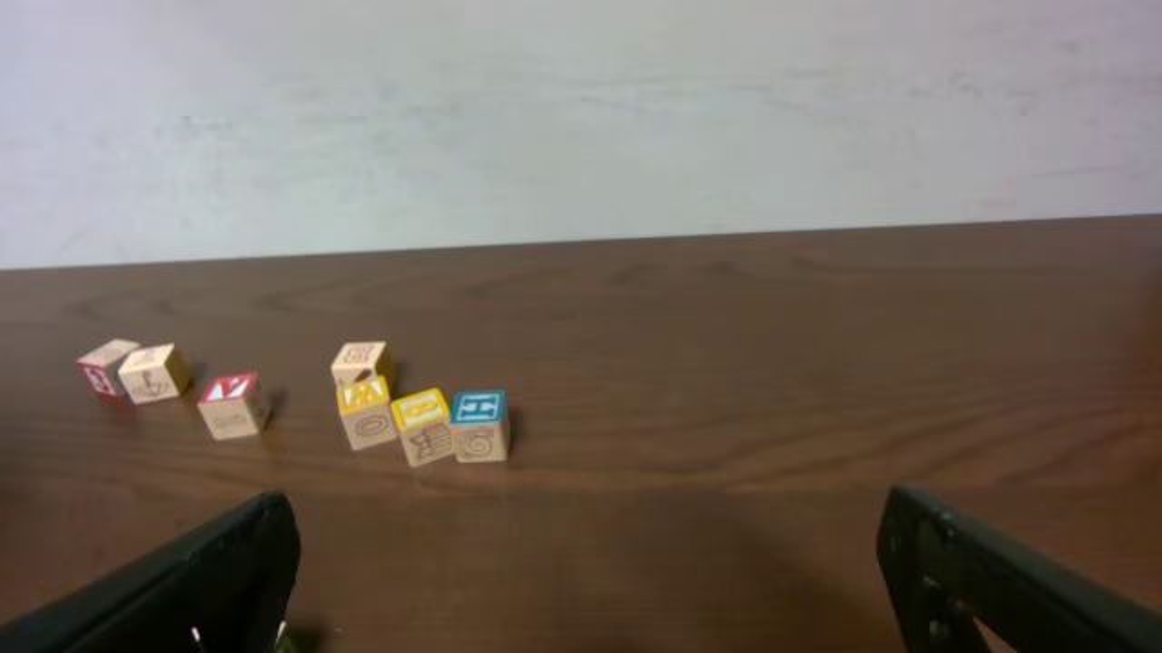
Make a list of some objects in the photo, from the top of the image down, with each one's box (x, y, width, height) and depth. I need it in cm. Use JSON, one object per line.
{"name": "wooden alphabet block", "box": [78, 339, 62, 58], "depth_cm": 41.2}
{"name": "wooden alphabet block", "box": [332, 341, 62, 47], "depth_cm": 38.8}
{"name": "wooden alphabet block", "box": [118, 343, 73, 61], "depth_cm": 40.6}
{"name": "wooden alphabet block", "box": [198, 372, 73, 69], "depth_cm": 36.8}
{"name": "wooden alphabet block", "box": [336, 375, 62, 75], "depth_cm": 35.0}
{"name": "wooden alphabet block", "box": [392, 388, 64, 78], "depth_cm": 33.7}
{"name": "wooden alphabet block", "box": [452, 390, 56, 73], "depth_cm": 33.0}

